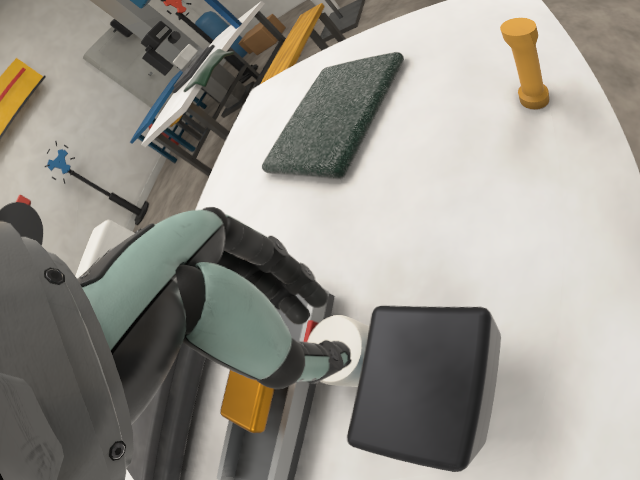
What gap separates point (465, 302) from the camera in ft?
1.052

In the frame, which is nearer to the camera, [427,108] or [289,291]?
[289,291]

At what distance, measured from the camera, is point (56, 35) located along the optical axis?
2.946 meters

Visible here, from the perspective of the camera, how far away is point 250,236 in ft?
0.428

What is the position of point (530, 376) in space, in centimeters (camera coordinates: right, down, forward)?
(21.2, 13.8, 24.1)

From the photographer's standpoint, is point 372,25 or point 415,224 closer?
point 415,224

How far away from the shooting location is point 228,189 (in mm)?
793

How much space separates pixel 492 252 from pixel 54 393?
380mm

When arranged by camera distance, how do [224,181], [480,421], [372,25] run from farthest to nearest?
[372,25]
[224,181]
[480,421]

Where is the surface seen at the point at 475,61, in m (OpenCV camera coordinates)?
(0.290, -0.333, 0.460)

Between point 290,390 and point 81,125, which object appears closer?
point 290,390

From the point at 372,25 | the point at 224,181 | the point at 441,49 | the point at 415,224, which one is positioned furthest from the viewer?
the point at 372,25

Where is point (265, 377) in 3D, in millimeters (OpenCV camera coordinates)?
(-17, 42, 87)

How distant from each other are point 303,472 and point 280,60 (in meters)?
2.309

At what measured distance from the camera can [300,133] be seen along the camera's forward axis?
635 mm

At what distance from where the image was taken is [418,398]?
17.3 cm

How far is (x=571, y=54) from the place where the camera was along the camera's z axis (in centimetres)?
33.3

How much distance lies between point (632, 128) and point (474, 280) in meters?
1.388

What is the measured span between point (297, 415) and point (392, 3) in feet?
11.643

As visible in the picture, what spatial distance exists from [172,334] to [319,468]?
1.256 feet

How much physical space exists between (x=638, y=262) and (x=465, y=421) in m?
0.270

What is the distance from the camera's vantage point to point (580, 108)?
30.2 centimetres

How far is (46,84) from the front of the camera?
2.991 m
